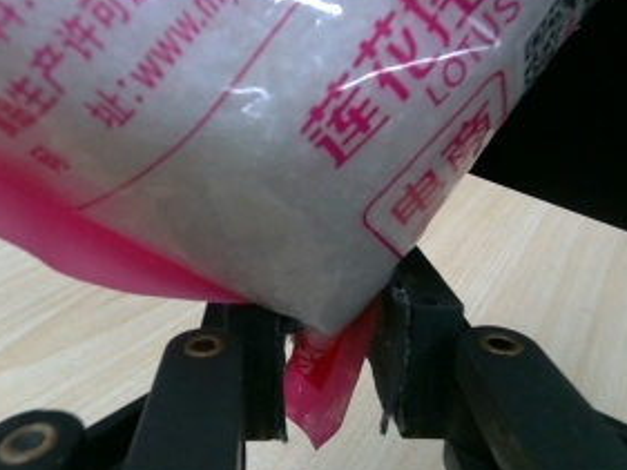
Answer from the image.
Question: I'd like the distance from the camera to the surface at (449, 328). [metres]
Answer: 0.077 m.

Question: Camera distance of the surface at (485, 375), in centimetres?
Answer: 6.6 cm.

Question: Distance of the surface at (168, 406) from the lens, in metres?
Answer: 0.058 m.

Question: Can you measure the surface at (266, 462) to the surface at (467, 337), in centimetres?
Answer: 8.9 cm.

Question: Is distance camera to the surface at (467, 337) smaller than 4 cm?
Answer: Nope.

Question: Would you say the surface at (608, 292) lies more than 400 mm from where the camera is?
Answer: Nope.

